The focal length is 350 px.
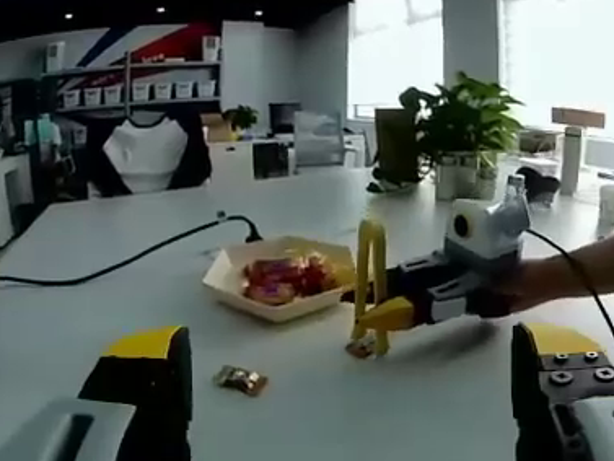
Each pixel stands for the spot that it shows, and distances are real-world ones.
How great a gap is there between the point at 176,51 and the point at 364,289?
525.0cm

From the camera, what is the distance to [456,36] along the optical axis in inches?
93.86

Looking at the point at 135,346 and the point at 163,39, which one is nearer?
the point at 135,346

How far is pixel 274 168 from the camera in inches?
116.24

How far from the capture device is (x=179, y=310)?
40.7cm

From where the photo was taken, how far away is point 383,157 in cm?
117.0

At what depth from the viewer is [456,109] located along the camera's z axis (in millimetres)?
807

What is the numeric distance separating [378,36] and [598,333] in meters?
3.882

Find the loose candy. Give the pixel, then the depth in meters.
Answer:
(240, 378), 0.290 meters

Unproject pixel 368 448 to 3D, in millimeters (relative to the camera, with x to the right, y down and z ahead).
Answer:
(39, 165, 216)

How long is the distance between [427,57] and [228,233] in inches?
117.85

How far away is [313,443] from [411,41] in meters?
3.565

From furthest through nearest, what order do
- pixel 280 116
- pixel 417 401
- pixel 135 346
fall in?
pixel 280 116, pixel 417 401, pixel 135 346

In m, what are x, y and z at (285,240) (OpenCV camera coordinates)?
(-0.034, 0.016, 0.546)

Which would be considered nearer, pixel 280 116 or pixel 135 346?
pixel 135 346

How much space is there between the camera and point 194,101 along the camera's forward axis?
14.604 ft

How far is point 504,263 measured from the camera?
294mm

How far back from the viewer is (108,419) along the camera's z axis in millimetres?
227
